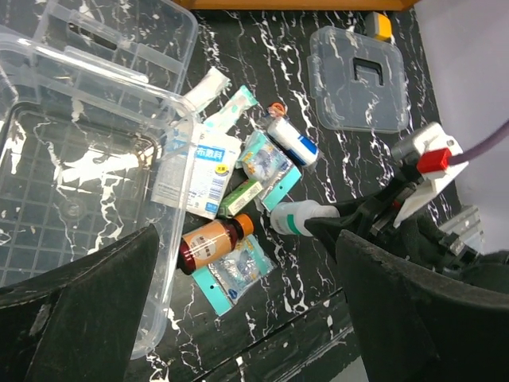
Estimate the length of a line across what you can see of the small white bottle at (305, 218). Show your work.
Physical size ~ 4.4 cm
Opposite edges: (305, 200), (305, 235)
Size in the image = 235 - 200 = 35 px
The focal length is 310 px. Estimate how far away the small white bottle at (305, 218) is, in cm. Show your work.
Distance = focal length * physical size / size in the image = 310 * 4.4 / 35 = 39.0 cm
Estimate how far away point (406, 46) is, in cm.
65.3
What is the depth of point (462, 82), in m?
0.682
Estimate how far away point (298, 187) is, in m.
0.480
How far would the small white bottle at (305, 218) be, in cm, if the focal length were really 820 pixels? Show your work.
Distance = focal length * physical size / size in the image = 820 * 4.4 / 35 = 103.1 cm
